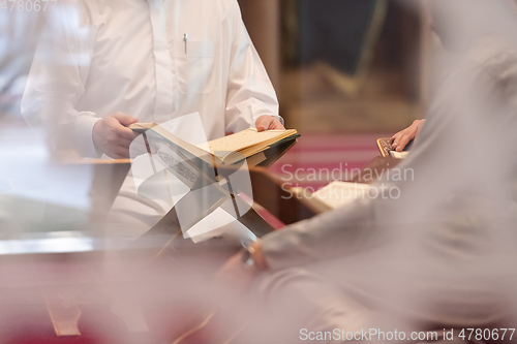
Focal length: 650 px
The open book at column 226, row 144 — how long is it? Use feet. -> 1.1
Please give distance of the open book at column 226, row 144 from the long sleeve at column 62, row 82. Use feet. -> 1.4
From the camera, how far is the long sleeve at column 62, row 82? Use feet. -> 4.9
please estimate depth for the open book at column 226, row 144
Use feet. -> 4.5
